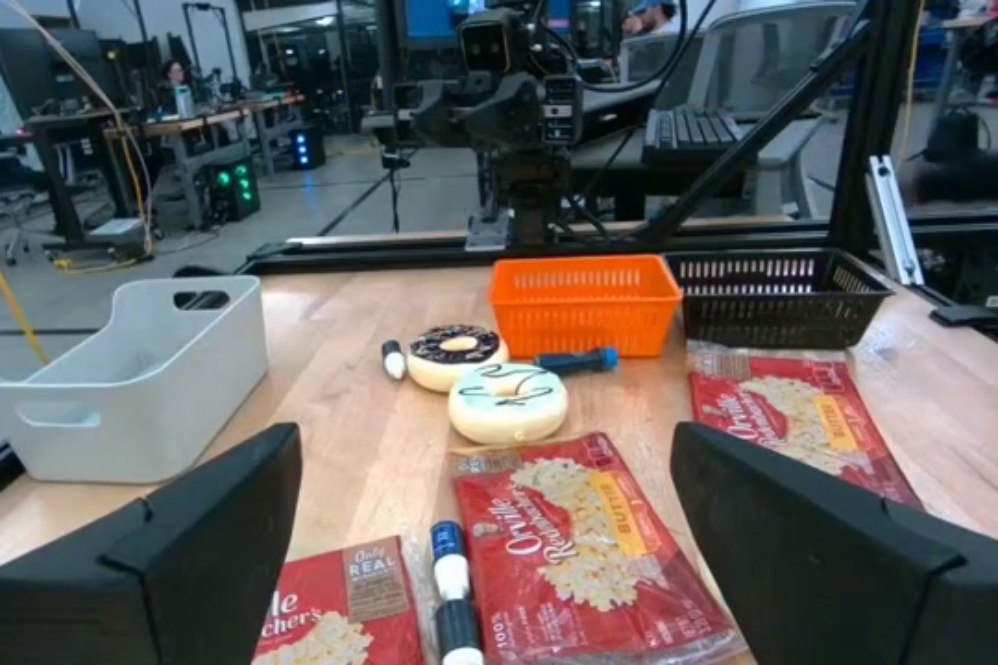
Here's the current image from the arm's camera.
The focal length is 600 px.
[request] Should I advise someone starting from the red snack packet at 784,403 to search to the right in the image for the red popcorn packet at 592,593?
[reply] no
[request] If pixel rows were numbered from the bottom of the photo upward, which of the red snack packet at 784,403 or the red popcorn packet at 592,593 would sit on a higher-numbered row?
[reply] the red snack packet
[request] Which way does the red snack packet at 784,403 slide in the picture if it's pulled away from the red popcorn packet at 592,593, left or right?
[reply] right
